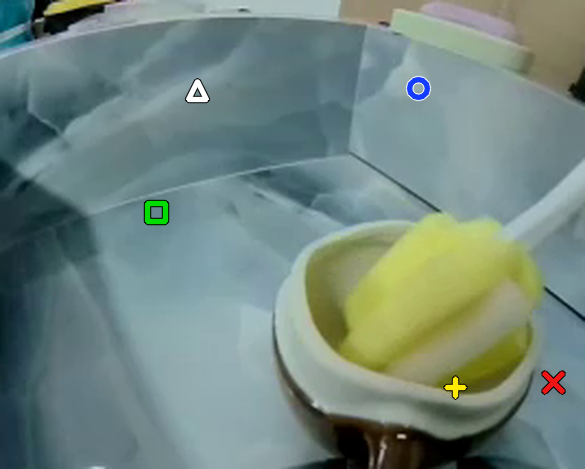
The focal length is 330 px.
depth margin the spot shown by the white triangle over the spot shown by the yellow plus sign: 17.2 cm
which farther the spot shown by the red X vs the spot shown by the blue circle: The spot shown by the blue circle
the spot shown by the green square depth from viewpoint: 25.8 cm
